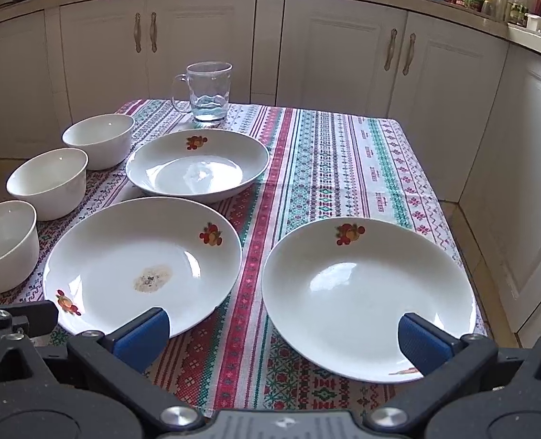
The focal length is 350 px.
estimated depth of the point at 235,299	29.9 centimetres
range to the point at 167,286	30.3 centimetres
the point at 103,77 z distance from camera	114.8 centimetres
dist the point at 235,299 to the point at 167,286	6.2 centimetres
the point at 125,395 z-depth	6.0 centimetres
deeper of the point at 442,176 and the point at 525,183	The point at 442,176
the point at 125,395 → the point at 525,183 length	108.5 centimetres
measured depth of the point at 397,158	53.2 centimetres
